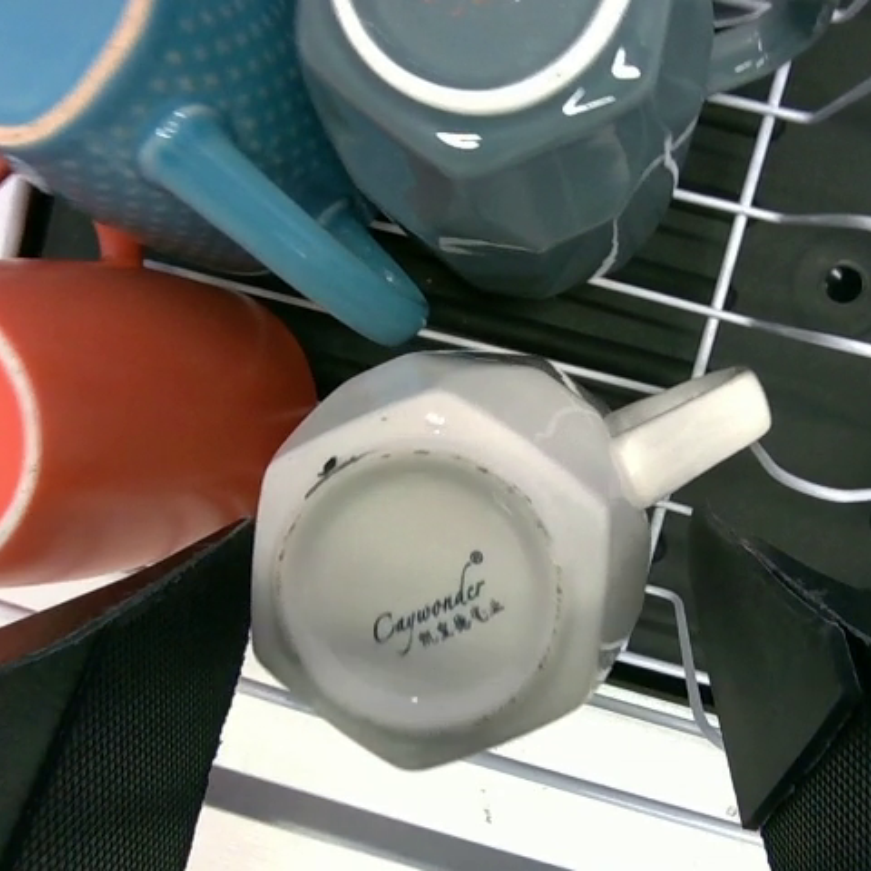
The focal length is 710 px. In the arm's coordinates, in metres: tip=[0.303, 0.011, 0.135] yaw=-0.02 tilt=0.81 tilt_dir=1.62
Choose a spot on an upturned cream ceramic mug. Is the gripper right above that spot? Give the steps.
Upturned cream ceramic mug: at (441, 610)
Spot straight below the gripper: (476, 558)
Gap right in the picture ≈ -0.002 m
Gap up in the picture ≈ -0.002 m
Picture right, in the arm's axes = (cos(yaw), sin(yaw)) = (cos(-0.02), sin(-0.02)) = (1.000, -0.020)
Picture up, in the arm's axes = (-sin(yaw), cos(yaw)) = (0.020, 1.000)
Move = gap right × picture right + gap up × picture up = -0.002 × (1.000, -0.020) + (-0.002) × (0.020, 1.000) = (-0.002, -0.002) m
Goal = tip + move = (0.303, 0.011) + (-0.002, -0.002) = (0.301, 0.009) m
Distance to move = √((-0.002)² + (-0.002)²) = 0.003 m
Lined up (within 0.02 m)? 0.003 < 0.02, so yes
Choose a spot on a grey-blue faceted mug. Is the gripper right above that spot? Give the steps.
Grey-blue faceted mug: at (505, 127)
Spot straight below the gripper: (476, 558)
Gap right in the picture ≈ 0.010 m
Gap up in the picture ≈ 0.072 m
Picture right, in the arm's axes = (cos(yaw), sin(yaw)) = (cos(-0.02), sin(-0.02)) = (1.000, -0.020)
Picture up, in the arm's axes = (-sin(yaw), cos(yaw)) = (0.020, 1.000)
Move = gap right × picture right + gap up × picture up = 0.010 × (1.000, -0.020) + 0.072 × (0.020, 1.000) = (0.011, 0.072) m
Goal = tip + move = (0.303, 0.011) + (0.011, 0.072) = (0.314, 0.083) m
Distance to move = √(0.011² + 0.072²) = 0.073 m
Lined up (within 0.02 m)? 0.073 ≥ 0.02, so no
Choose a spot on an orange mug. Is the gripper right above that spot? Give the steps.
Orange mug: at (89, 436)
Spot straight below the gripper: (476, 558)
Gap right in the picture ≈ -0.074 m
Gap up in the picture ≈ 0.025 m
Picture right, in the arm's axes = (cos(yaw), sin(yaw)) = (cos(-0.02), sin(-0.02)) = (1.000, -0.020)
Picture up, in the arm's axes = (-sin(yaw), cos(yaw)) = (0.020, 1.000)
Move = gap right × picture right + gap up × picture up = -0.074 × (1.000, -0.020) + 0.025 × (0.020, 1.000) = (-0.073, 0.026) m
Goal = tip + move = (0.303, 0.011) + (-0.073, 0.026) = (0.230, 0.037) m
Distance to move = √((-0.073)² + 0.026²) = 0.077 m
Lined up (within 0.02 m)? 0.077 ≥ 0.02, so no
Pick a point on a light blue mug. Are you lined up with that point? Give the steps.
Light blue mug: at (51, 73)
Spot straight below the gripper: (476, 558)
Gap right in the picture ≈ -0.069 m
Gap up in the picture ≈ 0.087 m
Picture right, in the arm's axes = (cos(yaw), sin(yaw)) = (cos(-0.02), sin(-0.02)) = (1.000, -0.020)
Picture up, in the arm's axes = (-sin(yaw), cos(yaw)) = (0.020, 1.000)
Move = gap right × picture right + gap up × picture up = -0.069 × (1.000, -0.020) + 0.087 × (0.020, 1.000) = (-0.067, 0.088) m
Goal = tip + move = (0.303, 0.011) + (-0.067, 0.088) = (0.236, 0.099) m
Distance to move = √((-0.067)² + 0.088²) = 0.111 m
Lined up (within 0.02 m)? 0.111 ≥ 0.02, so no
